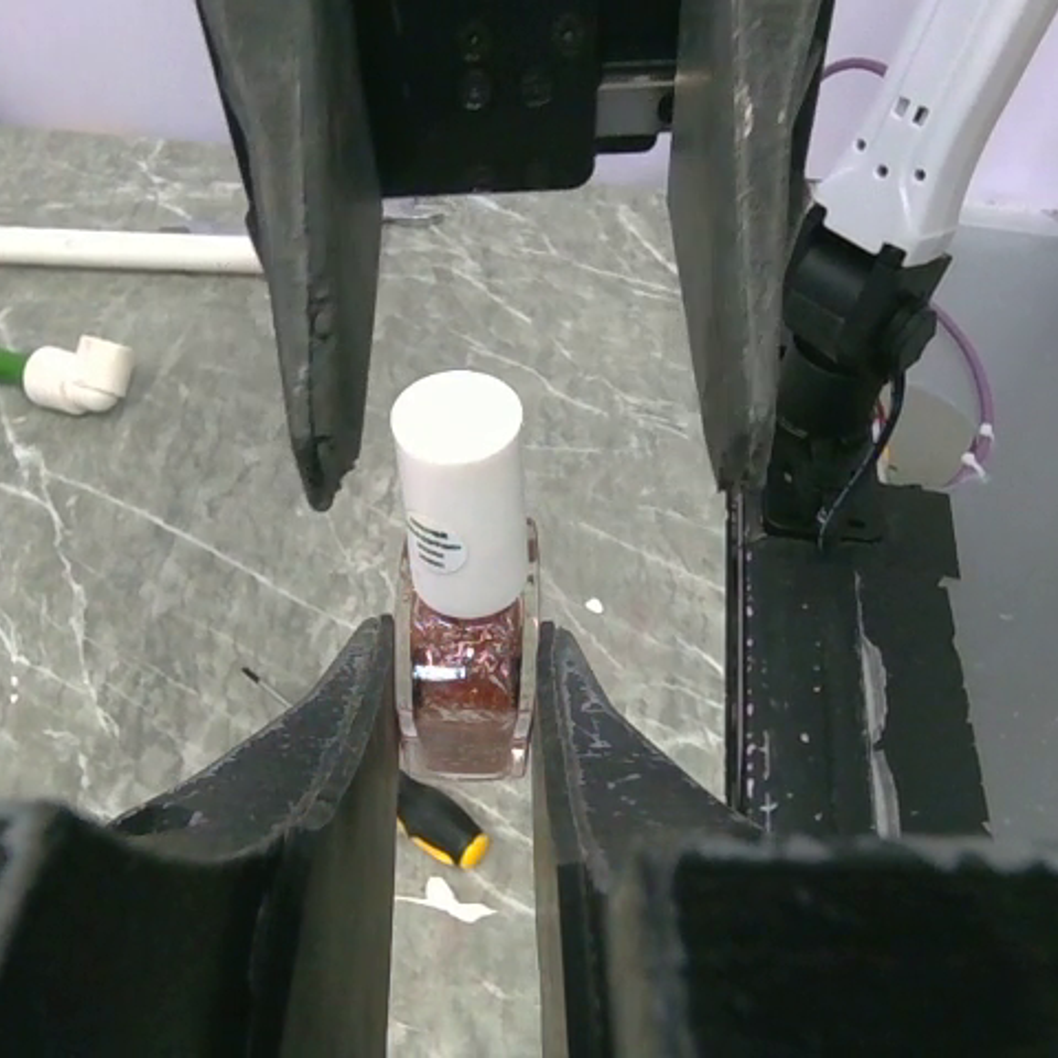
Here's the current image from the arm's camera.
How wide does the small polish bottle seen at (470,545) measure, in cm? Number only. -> 1.8
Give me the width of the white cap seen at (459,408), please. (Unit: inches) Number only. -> 0.5
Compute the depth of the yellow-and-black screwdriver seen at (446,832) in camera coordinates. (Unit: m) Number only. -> 0.423
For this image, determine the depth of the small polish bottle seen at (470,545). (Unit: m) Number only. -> 0.117
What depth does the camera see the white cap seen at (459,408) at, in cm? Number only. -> 11.0
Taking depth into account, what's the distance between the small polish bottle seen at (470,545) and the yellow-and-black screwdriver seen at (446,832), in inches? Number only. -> 13.1
